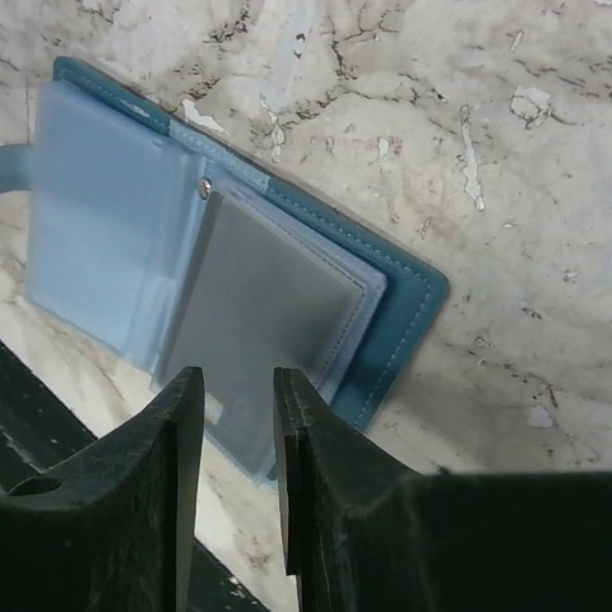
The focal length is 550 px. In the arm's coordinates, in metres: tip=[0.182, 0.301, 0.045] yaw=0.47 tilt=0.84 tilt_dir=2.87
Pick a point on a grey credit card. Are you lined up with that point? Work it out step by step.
Grey credit card: pixel (270, 300)
Spot straight below the gripper: (292, 349)
Error right in the image: about -0.008 m
Error up in the image: about 0.014 m
Image right, in the arm's axes = (cos(yaw), sin(yaw)) = (cos(0.47), sin(0.47)) = (0.892, 0.453)
Image up, in the arm's axes = (-sin(yaw), cos(yaw)) = (-0.453, 0.892)
Move = error right * image right + error up * image up = -0.008 * (0.892, 0.453) + 0.014 * (-0.453, 0.892) = (-0.013, 0.009) m
New position = tip + move = (0.182, 0.301) + (-0.013, 0.009) = (0.169, 0.310) m
Length of the move = sqrt((-0.013)^2 + 0.009^2) = 0.016 m
Lined up (within 0.02 m)? 0.016 < 0.02, so yes
